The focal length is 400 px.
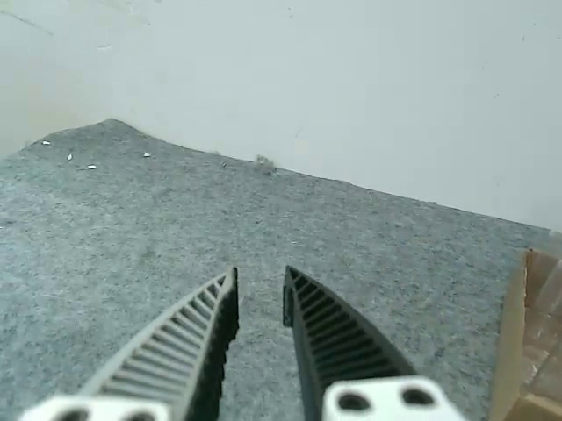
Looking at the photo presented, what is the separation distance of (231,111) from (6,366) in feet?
1.050

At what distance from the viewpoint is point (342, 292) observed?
29.7cm

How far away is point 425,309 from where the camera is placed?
29.1 cm

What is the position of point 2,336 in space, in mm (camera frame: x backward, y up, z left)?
(-249, -78, 175)

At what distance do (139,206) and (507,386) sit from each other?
0.312 metres

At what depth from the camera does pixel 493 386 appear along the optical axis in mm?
239

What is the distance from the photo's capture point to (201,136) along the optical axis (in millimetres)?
479

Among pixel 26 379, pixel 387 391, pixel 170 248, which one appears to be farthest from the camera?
pixel 170 248

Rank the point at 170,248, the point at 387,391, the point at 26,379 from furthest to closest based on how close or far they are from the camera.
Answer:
the point at 170,248, the point at 26,379, the point at 387,391

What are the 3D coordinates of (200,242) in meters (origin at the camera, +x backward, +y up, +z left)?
(-0.333, -0.025, 0.066)

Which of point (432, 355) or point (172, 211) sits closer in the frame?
point (432, 355)

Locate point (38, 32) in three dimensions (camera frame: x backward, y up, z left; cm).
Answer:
(-47.8, 21.9, 29.1)

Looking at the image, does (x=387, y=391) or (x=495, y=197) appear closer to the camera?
(x=387, y=391)

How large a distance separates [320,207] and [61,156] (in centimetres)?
27.9

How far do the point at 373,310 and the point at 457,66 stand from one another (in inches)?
9.51

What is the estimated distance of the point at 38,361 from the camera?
0.237m

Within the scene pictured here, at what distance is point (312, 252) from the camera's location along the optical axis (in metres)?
0.334

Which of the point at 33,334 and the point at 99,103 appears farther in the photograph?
the point at 99,103

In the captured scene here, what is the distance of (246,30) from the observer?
406 millimetres

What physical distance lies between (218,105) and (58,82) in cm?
22.0

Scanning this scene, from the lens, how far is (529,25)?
339 millimetres

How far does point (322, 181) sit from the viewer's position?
0.436 meters

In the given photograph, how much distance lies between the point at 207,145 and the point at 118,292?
243 mm
